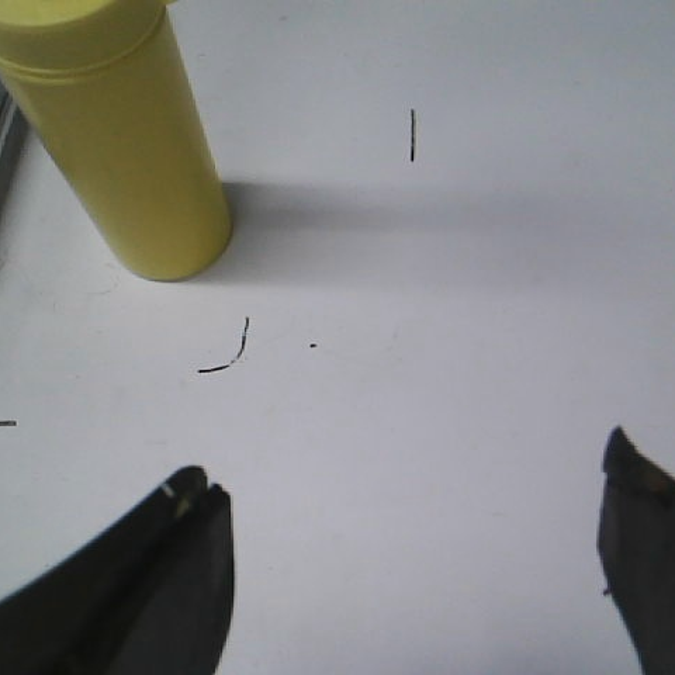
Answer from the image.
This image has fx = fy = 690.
Operator: Is the tool tip left of the bottle at pixel (90, 69)? Yes or no?
Robot: No.
Operator: Find the depth of the bottle at pixel (90, 69). Round it.
Robot: Looks like 0.23 m.
Operator: Quick one: in the hand's frame, is the bottle at pixel (90, 69) up or down from the tool line, and how far? Round it.
Robot: Moving 0.07 m up aligns it.
